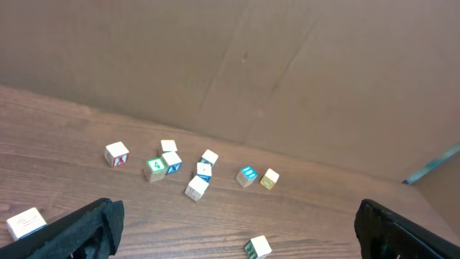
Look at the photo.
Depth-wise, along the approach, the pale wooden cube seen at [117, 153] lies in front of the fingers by 290 mm.
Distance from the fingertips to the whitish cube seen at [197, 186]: 360 mm.
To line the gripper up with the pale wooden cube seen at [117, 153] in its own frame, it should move 207 mm left and 153 mm down.
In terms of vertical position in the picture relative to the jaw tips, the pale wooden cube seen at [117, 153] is further up.
